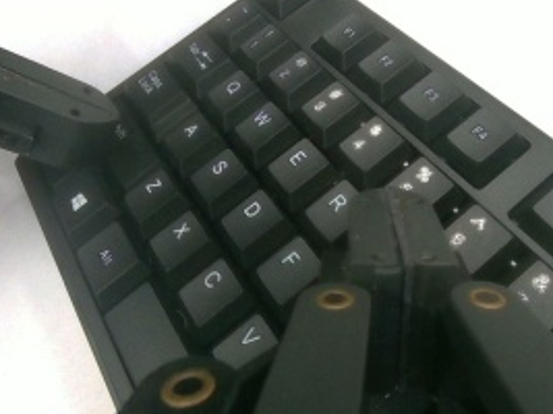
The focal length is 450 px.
What's the grasp width for the key seen at (114, 272)? No need to be exact.
=> Approximately 15 mm.
How far off is the black keyboard seen at (295, 110) from the key seen at (114, 272)? No need to be exact.
=> Approximately 68 mm.
